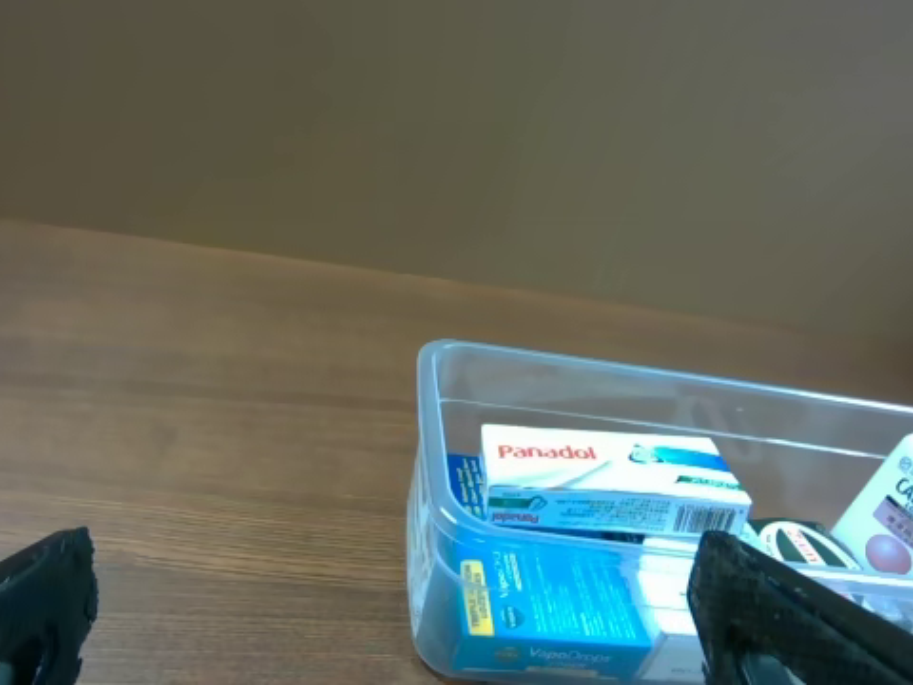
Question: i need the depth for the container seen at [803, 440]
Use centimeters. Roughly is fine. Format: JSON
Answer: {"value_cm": 34}

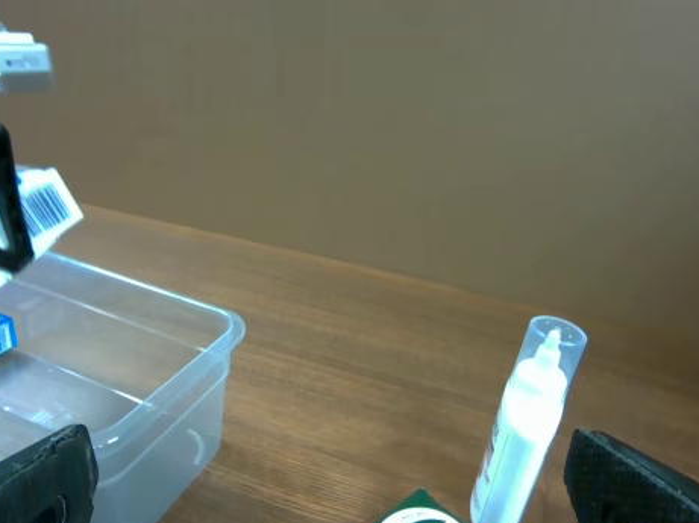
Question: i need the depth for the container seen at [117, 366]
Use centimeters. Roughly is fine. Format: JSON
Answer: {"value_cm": 37}

